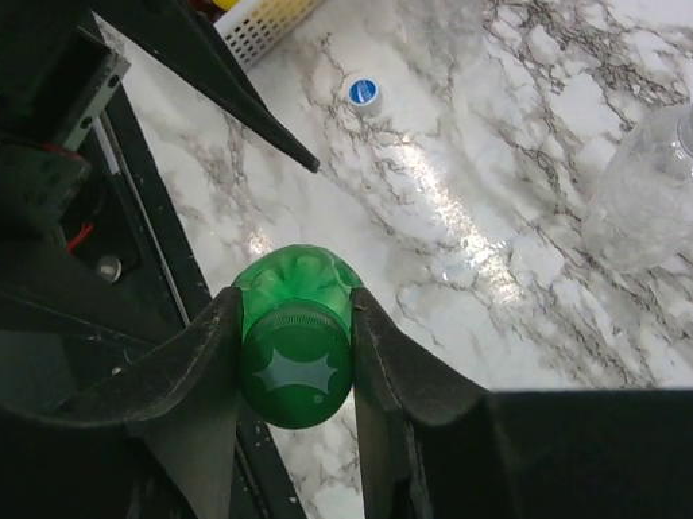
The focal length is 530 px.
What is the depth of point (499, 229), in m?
0.425
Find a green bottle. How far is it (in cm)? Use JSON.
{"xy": [297, 320], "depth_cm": 13.2}
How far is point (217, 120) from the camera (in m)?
0.538
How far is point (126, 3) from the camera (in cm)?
14.9
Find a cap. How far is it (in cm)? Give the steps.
Location: (297, 355)
Opposite edges: (295, 299), (295, 428)
Apparent span = 428 - 299 = 129 px
Physical span ≈ 3.2 cm
Depth = focal length * physical span / apparent span = 530 * 3.2 / 129 = 13.1 cm
